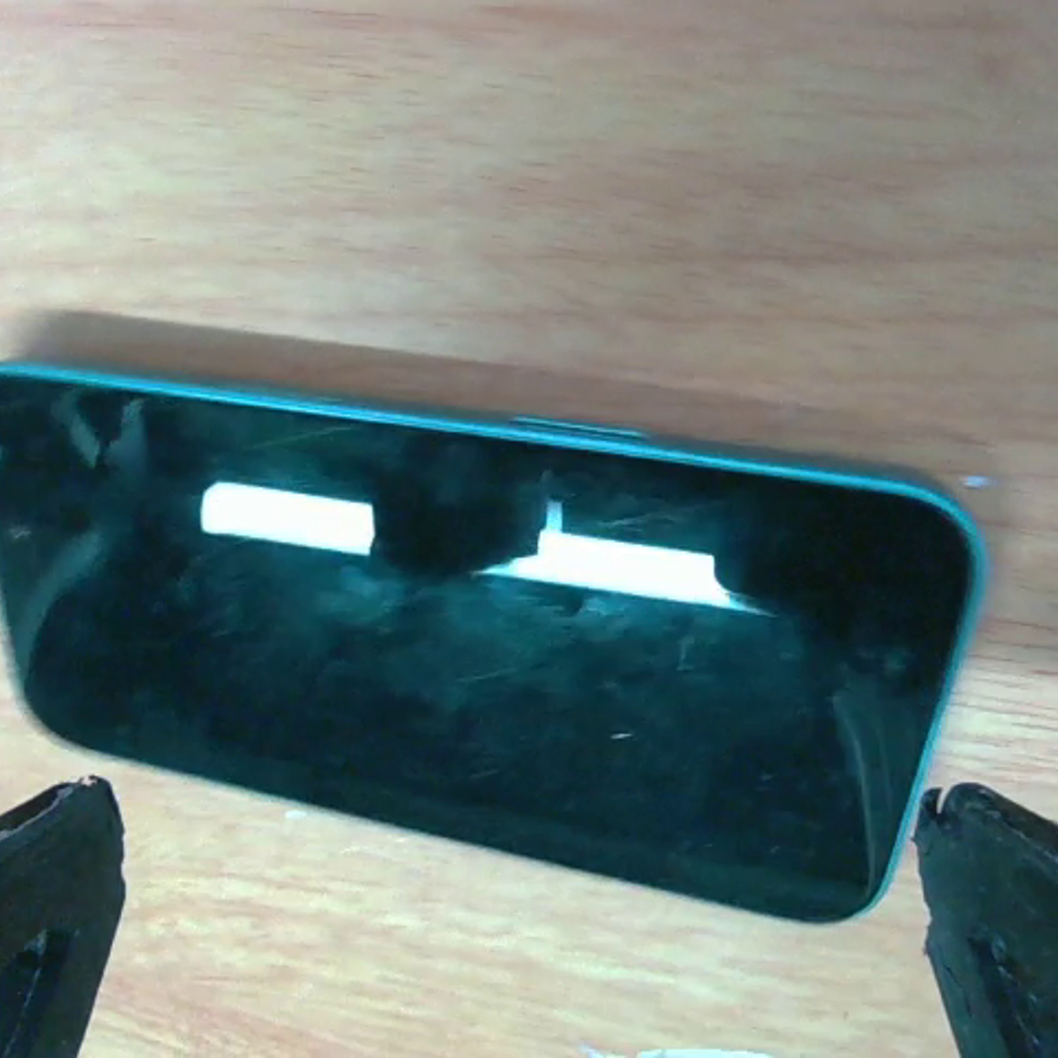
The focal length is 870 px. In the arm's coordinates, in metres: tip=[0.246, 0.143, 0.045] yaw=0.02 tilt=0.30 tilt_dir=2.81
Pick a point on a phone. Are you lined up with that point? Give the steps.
Phone: at (629, 655)
Going straight down, the gripper lands at: (578, 691)
Gap right in the picture: about 0.007 m
Gap up in the picture: about 0.007 m
Picture right, in the arm's axes = (cos(yaw), sin(yaw)) = (cos(0.02), sin(0.02)) = (1.000, 0.020)
Picture up, in the arm's axes = (-sin(yaw), cos(yaw)) = (-0.020, 1.000)
Move = gap right * picture right + gap up * picture up = 0.007 * (1.000, 0.020) + 0.007 * (-0.020, 1.000) = (0.007, 0.007) m
New position = tip + move = (0.246, 0.143) + (0.007, 0.007) = (0.253, 0.150) m
Distance to move = sqrt(0.007^2 + 0.007^2) = 0.010 m
Lined up (within 0.02 m)? 0.010 < 0.02, so yes
